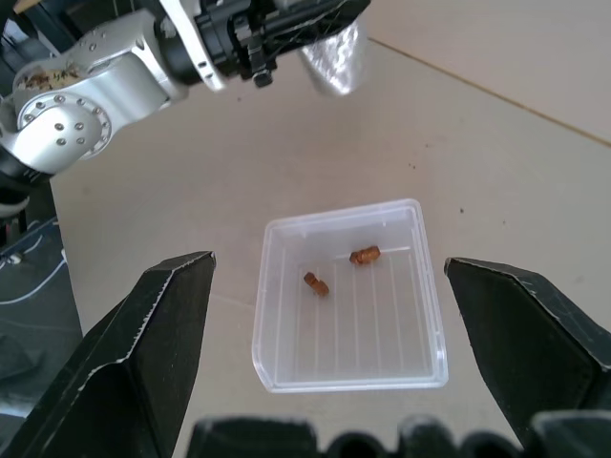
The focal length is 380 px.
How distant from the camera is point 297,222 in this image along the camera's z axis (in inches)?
10.34

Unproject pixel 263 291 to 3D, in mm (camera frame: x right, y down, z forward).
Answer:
(-22, 39, 234)

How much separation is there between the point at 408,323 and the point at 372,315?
2.5 centimetres

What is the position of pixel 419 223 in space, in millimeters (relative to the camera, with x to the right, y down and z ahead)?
(78, -3, 245)

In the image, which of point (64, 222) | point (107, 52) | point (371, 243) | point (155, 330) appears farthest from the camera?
point (64, 222)

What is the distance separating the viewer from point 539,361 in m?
0.068

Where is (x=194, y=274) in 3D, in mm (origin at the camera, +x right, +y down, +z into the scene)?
(-24, 11, 87)

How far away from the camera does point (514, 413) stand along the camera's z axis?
0.076 metres

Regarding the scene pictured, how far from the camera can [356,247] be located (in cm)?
28.5

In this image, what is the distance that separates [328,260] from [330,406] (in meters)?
0.105

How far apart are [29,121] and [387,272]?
0.244 m

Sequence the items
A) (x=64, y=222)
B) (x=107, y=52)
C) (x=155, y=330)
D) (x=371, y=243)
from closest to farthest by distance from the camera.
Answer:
(x=155, y=330) < (x=107, y=52) < (x=371, y=243) < (x=64, y=222)

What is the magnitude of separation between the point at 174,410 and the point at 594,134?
1.127ft

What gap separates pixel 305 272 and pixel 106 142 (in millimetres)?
164

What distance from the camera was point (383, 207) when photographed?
0.826 ft

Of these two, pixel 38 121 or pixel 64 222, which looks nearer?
pixel 38 121

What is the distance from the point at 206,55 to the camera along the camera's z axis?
20.7cm

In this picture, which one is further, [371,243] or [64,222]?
[64,222]

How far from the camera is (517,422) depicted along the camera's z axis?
7.5 centimetres

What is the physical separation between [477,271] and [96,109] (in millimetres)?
218

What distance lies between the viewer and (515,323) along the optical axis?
0.074 metres

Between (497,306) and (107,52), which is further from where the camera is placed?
(107,52)

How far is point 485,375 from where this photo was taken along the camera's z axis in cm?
8.6
